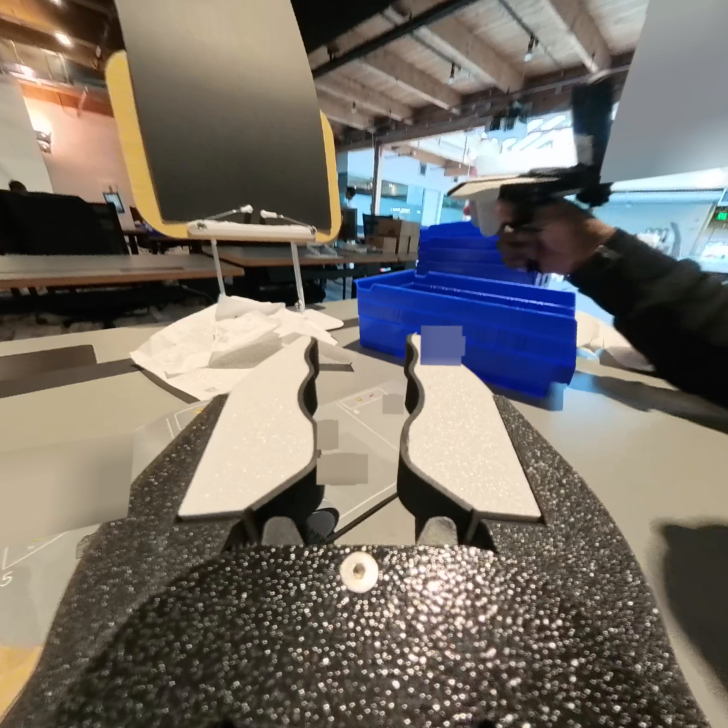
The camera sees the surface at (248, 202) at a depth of 51.2 cm.
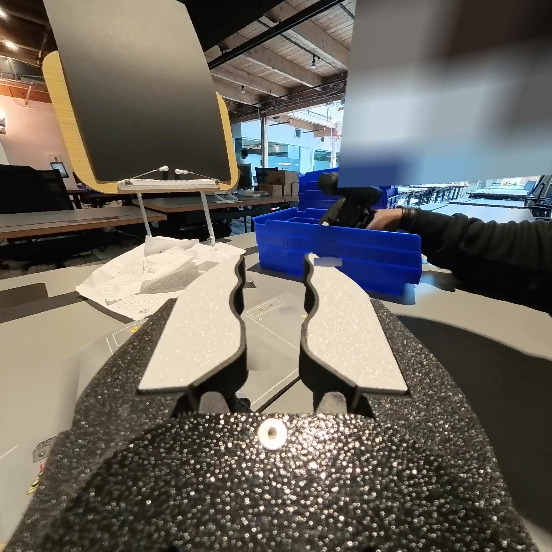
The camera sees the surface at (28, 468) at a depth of 14.0 cm.
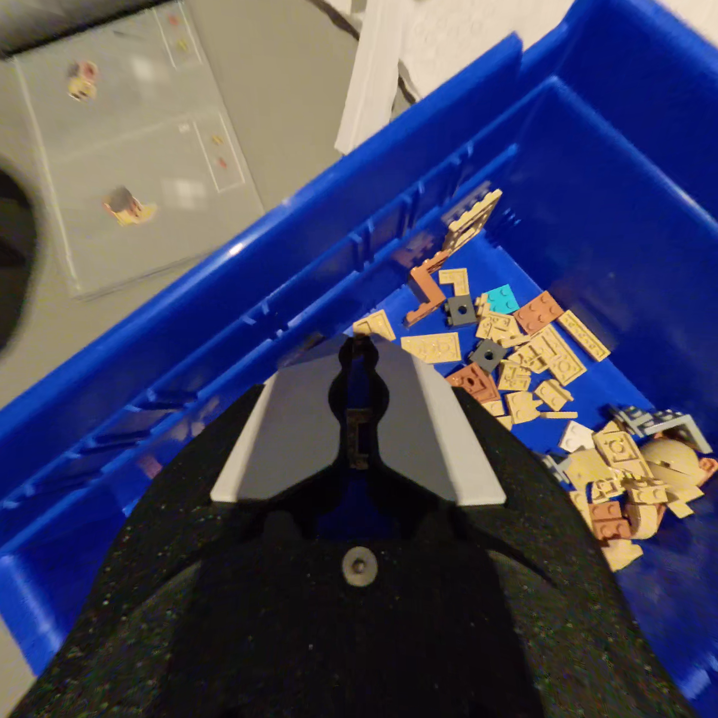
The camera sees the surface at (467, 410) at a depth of 8.7 cm.
